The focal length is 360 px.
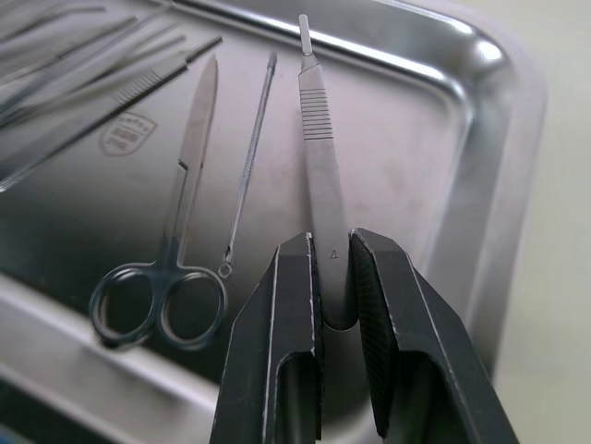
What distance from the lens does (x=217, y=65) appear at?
0.535 ft

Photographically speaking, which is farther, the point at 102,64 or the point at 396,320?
the point at 102,64

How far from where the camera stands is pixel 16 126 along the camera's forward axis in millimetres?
145

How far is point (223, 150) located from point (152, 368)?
0.261ft

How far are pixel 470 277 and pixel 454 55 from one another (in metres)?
0.10

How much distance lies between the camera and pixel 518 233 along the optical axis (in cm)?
11.4

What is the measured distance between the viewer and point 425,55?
0.16m

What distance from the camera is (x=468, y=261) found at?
4.48 inches

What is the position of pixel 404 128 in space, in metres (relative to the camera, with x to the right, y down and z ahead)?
(0.045, -0.038, 0.148)

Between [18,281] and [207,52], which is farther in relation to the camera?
[207,52]

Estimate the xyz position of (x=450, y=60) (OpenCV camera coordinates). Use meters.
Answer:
(0.067, -0.068, 0.153)

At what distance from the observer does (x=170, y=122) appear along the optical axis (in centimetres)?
14.8

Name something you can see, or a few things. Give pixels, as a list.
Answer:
- metal tray (480,138)

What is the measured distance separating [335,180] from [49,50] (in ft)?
0.52

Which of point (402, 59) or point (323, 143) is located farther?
point (402, 59)

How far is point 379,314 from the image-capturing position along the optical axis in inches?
2.60

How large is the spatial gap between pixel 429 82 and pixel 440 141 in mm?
31

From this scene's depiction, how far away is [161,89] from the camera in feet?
0.52
